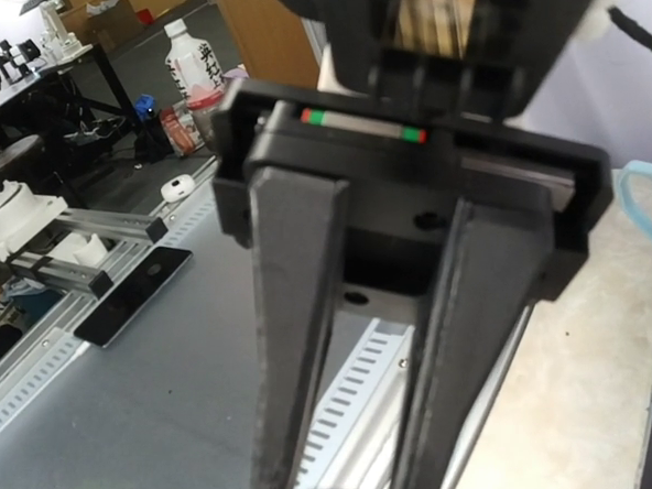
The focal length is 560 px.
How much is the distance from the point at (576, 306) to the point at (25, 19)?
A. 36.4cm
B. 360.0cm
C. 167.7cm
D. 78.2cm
B.

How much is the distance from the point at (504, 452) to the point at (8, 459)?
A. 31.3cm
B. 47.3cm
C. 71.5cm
B.

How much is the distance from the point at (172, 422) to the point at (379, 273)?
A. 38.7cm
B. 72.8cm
A.

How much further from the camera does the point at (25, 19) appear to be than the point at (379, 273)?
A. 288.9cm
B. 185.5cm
A.

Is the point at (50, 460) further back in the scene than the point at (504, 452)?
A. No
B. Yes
B.

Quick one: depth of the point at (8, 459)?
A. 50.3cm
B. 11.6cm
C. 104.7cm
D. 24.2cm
A.

